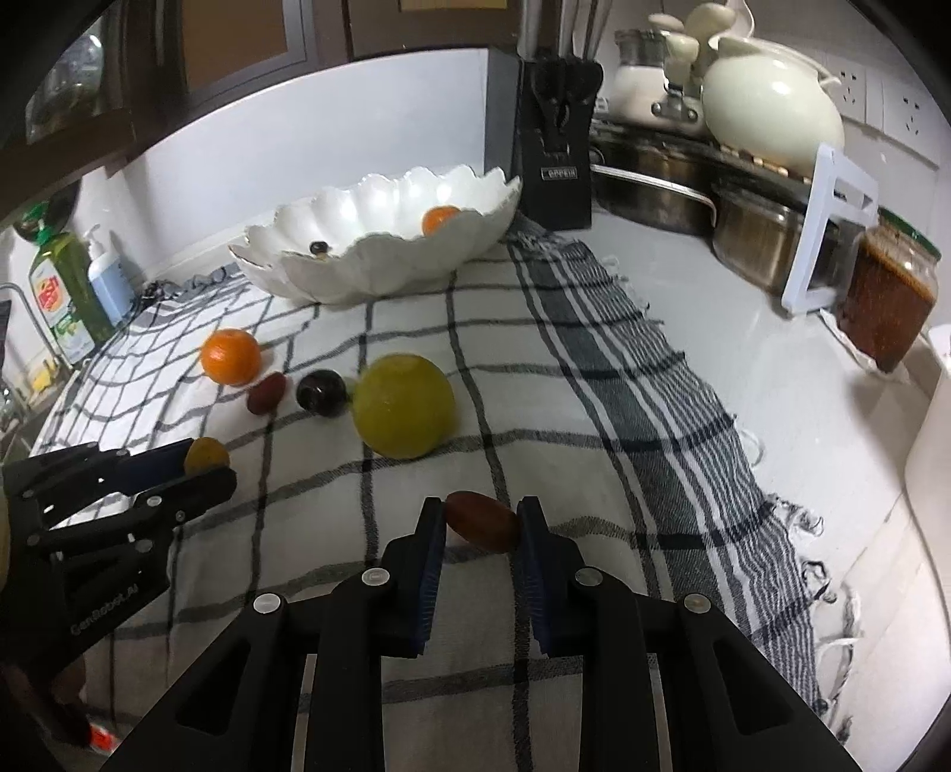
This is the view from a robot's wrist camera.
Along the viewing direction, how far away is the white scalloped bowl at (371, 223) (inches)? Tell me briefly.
It's about 15.5 inches away.

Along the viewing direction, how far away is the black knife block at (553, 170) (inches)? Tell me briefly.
It's about 12.7 inches away.

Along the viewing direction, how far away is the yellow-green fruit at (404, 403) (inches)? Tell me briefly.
It's about 5.9 inches away.

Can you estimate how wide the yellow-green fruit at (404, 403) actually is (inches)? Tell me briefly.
Somewhere near 1.9 inches.

